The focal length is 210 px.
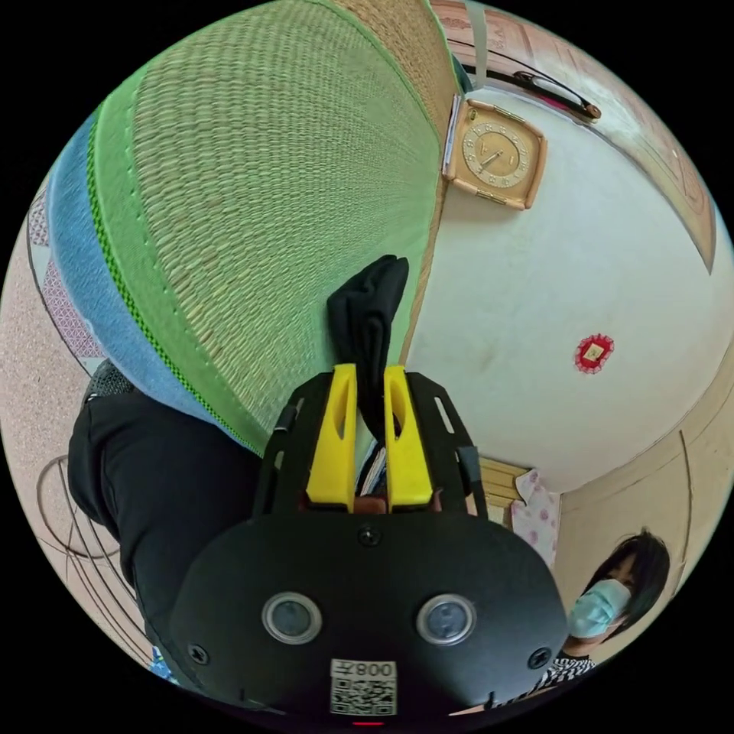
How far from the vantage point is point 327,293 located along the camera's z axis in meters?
0.207

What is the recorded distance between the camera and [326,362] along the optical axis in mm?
255

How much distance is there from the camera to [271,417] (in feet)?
0.542

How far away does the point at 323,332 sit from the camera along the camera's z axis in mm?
224
